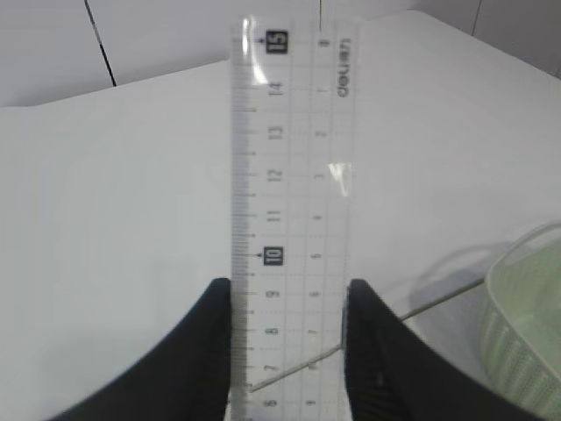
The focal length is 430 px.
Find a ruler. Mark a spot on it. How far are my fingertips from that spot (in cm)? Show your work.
Where the fingertips would meet: at (289, 309), depth ≈ 12.0 cm
Ruler: at (294, 72), depth ≈ 10.6 cm
Forward = object depth − fingertip depth = 10.6 − 12.0 = -1.4 cm
Right of the fingertips ≈ 0.1 cm
Down from the fingertips ≈ -6.2 cm
Distance = √(forward² + right² + down²) = √((-1.4)² + 0.1² + (-6.2)²) = 6.4 cm
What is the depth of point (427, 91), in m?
0.66
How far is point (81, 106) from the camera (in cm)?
67.3
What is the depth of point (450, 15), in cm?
94.8
